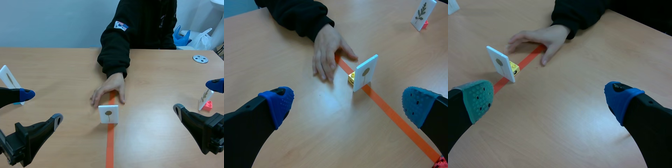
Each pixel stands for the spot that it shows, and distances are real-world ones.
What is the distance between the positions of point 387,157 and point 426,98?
0.682ft

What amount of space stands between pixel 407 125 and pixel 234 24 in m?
0.56

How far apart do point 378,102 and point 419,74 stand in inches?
5.61

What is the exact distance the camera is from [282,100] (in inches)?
3.75

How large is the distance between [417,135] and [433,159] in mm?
45

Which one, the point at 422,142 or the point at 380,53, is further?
the point at 380,53

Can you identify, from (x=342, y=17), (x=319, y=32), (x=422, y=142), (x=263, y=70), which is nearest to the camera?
(x=422, y=142)

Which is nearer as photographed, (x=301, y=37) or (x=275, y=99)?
(x=275, y=99)

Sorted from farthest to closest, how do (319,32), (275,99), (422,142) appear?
(319,32) > (422,142) > (275,99)

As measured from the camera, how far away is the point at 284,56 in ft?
1.19

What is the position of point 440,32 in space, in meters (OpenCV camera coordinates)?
(0.333, -0.175, 0.439)

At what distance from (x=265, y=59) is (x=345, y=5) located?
342mm

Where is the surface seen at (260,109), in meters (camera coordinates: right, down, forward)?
(-0.044, 0.013, 0.079)

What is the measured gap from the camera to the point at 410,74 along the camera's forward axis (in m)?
0.35

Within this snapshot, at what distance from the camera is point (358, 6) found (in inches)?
19.47

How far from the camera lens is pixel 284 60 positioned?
35.5cm

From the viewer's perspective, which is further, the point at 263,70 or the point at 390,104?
the point at 263,70

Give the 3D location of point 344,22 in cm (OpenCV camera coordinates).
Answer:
(2.3, -20.8, 44.4)

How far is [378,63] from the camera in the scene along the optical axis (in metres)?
0.36

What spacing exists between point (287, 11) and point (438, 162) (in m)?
0.49

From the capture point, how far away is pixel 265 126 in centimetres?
8.4

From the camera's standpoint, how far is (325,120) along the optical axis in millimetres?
280

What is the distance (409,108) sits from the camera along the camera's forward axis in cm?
9.9
